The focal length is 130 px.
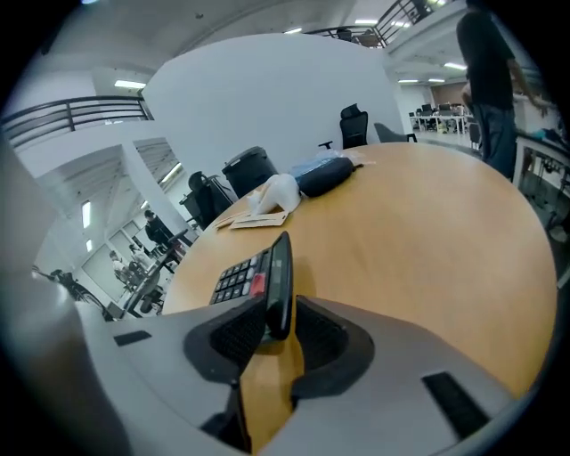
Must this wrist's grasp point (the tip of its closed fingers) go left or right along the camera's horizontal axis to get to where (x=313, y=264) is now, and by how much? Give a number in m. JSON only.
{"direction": "right", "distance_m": 0.042}

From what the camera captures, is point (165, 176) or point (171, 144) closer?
point (171, 144)

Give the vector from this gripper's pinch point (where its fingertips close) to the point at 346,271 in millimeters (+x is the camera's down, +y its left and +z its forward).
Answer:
(-7, -73, 28)

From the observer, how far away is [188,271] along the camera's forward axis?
0.990 feet

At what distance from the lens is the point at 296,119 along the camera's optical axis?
5.060ft

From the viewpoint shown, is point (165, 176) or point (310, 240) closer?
point (310, 240)

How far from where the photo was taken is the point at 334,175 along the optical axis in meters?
0.29

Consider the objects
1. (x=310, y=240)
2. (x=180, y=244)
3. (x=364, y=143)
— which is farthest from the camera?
(x=180, y=244)

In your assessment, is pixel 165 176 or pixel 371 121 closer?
pixel 371 121

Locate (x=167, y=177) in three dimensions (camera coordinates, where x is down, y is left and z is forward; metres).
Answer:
(-1.558, 3.546, 3.192)

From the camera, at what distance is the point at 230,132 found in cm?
160.9

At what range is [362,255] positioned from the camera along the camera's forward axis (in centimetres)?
14.0

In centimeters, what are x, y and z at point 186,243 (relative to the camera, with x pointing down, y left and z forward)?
(13.8, 91.3, 109.3)

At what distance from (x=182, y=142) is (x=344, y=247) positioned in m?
2.67

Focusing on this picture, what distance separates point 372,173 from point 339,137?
191.3cm

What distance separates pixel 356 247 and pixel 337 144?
6.921ft

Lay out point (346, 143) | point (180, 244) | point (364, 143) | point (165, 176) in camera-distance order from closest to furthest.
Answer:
1. point (364, 143)
2. point (346, 143)
3. point (180, 244)
4. point (165, 176)

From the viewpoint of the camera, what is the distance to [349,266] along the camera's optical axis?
0.448 ft

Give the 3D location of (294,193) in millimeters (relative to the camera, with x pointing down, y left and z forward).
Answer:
(-81, -23, 304)

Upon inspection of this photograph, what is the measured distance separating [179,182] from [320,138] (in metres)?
4.32

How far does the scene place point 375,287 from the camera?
107mm

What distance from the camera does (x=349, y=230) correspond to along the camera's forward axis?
17.8cm

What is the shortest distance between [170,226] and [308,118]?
8.184ft

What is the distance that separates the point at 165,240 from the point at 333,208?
3083 millimetres

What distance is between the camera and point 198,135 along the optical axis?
159.8cm

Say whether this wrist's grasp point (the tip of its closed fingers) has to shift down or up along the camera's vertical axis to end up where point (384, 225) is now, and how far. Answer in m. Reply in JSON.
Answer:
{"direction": "up", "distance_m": 0.057}

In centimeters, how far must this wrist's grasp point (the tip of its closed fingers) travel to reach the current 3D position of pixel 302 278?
5.5
